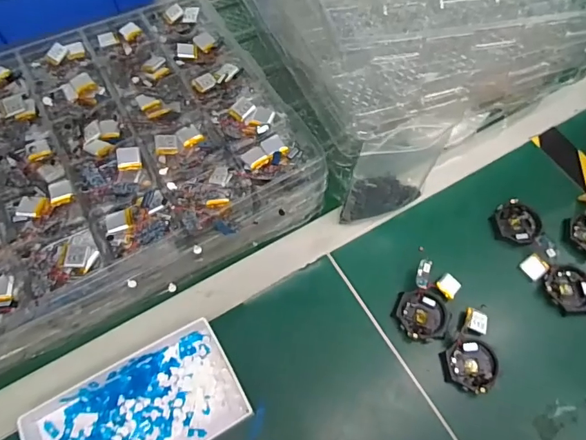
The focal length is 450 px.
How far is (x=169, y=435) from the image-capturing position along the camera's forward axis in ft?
1.271

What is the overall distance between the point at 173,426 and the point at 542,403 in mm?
337

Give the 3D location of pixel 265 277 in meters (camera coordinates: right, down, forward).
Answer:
(-0.028, 0.060, 0.462)

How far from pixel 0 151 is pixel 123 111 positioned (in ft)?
0.400

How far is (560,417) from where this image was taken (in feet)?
1.300

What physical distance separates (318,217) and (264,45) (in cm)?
25.5

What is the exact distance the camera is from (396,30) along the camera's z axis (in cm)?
43.4

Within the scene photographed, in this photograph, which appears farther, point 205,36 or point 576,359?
point 205,36

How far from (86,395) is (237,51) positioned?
379 millimetres

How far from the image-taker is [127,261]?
1.282ft

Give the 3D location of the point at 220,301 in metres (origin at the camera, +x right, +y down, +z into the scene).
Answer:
(-0.073, 0.083, 0.451)

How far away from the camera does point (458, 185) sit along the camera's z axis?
20.37 inches

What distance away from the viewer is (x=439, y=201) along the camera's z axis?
0.506 metres

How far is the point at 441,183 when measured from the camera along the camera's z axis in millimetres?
513

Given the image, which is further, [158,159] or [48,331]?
[158,159]

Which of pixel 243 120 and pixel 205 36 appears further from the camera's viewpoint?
pixel 205 36

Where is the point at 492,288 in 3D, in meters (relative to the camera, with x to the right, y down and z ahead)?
(0.204, 0.071, 0.450)

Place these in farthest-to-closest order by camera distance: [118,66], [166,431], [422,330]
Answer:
[118,66], [422,330], [166,431]

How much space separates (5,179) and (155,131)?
145 mm

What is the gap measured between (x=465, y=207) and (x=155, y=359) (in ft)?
1.196

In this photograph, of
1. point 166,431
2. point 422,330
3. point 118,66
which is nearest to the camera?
point 166,431

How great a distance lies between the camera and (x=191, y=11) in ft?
1.783

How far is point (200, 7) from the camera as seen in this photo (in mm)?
545
